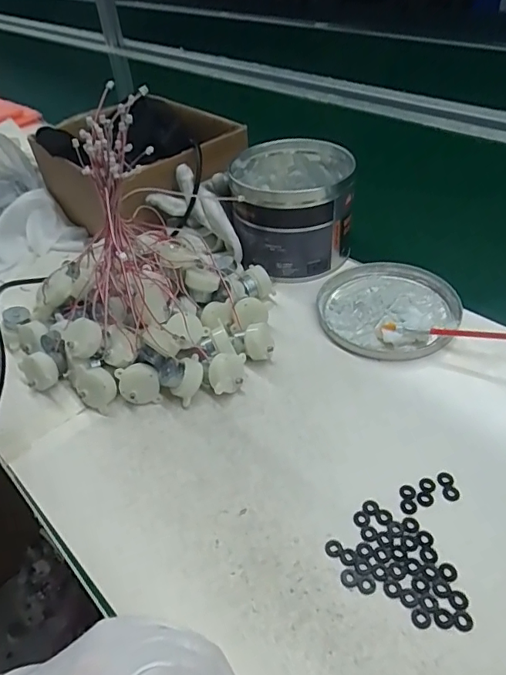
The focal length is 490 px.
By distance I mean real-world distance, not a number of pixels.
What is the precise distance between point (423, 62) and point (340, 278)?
1331mm

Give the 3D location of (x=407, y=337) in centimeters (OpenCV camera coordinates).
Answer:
(13.5, 0.0, 42.7)

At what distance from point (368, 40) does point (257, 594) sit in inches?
64.92

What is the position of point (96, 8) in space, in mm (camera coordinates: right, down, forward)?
(-705, -1477, 2195)

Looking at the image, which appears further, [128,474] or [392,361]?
[392,361]

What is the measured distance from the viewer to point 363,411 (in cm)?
39.2

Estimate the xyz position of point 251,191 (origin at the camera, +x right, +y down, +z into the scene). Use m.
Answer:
(-0.002, -0.139, 0.466)

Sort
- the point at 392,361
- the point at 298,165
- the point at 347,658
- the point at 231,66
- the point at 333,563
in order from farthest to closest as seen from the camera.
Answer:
the point at 231,66 > the point at 298,165 > the point at 392,361 > the point at 333,563 > the point at 347,658

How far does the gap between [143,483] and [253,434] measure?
0.089m

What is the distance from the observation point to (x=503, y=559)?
296mm

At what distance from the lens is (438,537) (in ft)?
1.005

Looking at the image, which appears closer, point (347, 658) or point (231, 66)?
point (347, 658)

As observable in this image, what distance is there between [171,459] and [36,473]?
0.335 ft

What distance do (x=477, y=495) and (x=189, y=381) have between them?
22.6 cm

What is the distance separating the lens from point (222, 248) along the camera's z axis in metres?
0.531

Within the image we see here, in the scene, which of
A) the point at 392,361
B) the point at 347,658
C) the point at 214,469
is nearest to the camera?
the point at 347,658

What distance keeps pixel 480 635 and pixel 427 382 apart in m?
0.187

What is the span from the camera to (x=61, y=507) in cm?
34.5

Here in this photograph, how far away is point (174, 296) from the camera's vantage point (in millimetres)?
445

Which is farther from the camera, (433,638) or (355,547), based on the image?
(355,547)

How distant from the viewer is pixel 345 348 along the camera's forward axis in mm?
440

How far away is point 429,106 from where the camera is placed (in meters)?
0.908

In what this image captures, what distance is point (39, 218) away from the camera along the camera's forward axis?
60.0cm
